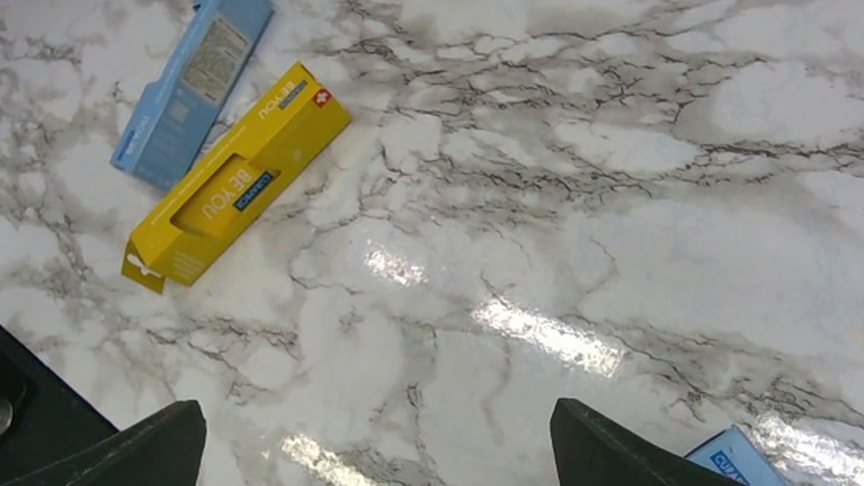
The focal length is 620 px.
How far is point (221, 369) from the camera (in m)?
0.393
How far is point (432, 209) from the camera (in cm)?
35.8
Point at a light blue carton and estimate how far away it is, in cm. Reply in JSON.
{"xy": [177, 108], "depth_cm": 42.4}
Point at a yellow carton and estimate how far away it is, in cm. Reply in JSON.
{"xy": [292, 124], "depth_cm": 37.3}
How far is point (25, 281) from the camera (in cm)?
49.9
